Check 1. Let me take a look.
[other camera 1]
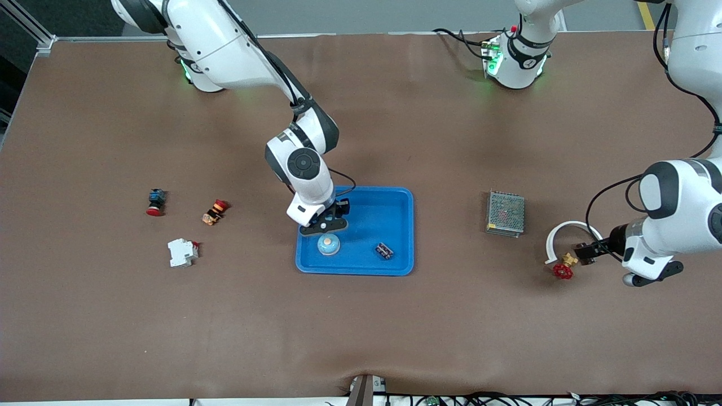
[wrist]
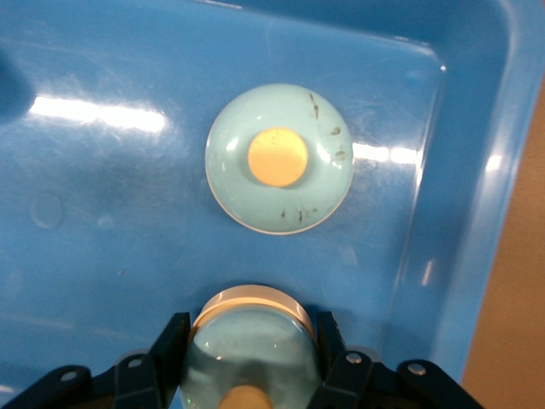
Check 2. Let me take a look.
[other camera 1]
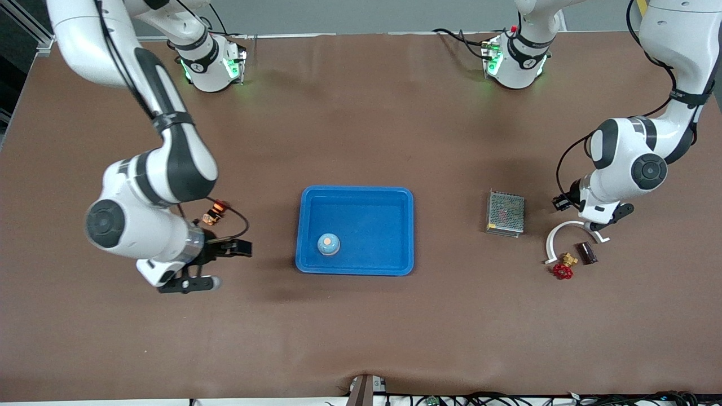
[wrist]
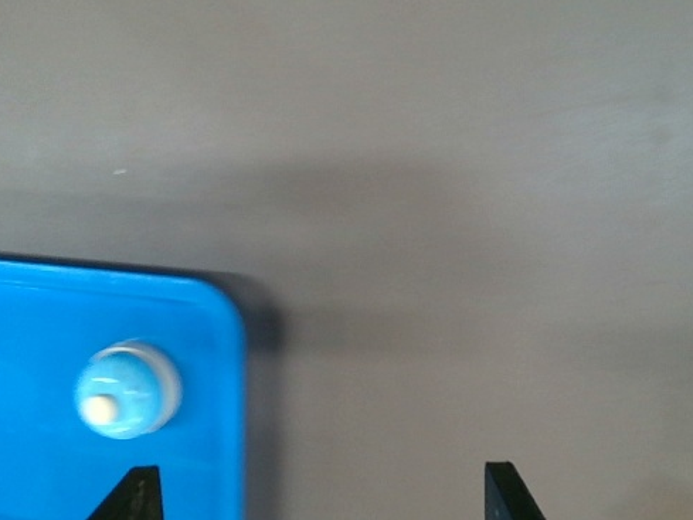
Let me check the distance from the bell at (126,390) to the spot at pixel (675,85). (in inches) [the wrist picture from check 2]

14.5

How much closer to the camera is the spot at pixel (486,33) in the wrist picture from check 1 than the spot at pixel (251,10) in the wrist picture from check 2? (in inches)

8.2

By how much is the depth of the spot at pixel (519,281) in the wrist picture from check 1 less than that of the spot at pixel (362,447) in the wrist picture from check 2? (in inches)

8.1

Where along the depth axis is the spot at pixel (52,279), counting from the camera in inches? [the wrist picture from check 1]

6.4

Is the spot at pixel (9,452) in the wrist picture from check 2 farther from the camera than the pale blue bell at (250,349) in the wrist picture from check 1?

yep

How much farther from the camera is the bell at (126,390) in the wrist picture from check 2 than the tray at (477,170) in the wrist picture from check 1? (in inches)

8.8

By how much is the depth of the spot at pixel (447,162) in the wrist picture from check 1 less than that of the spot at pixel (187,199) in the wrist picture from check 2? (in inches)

8.7

